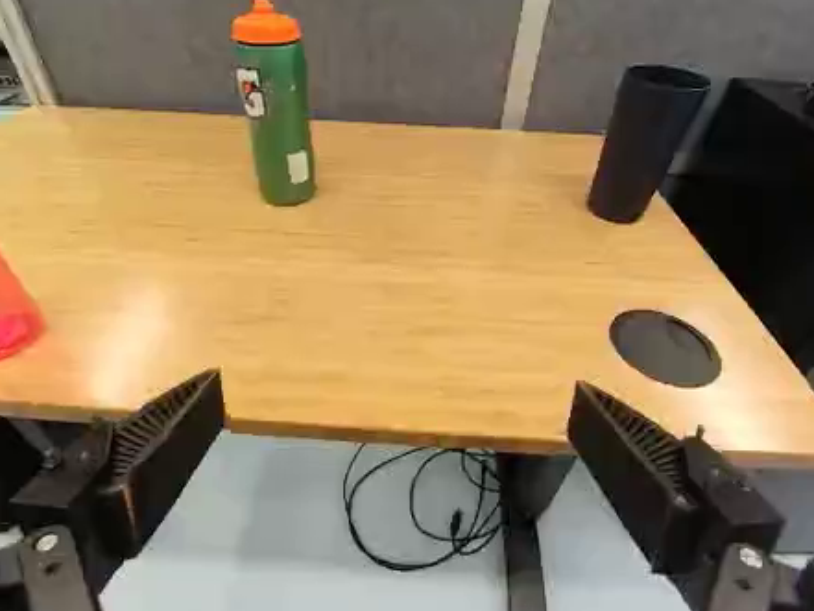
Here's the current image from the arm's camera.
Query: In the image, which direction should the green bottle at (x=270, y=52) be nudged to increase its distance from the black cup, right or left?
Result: Left.
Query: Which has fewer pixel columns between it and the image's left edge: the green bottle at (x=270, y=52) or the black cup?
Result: The green bottle.
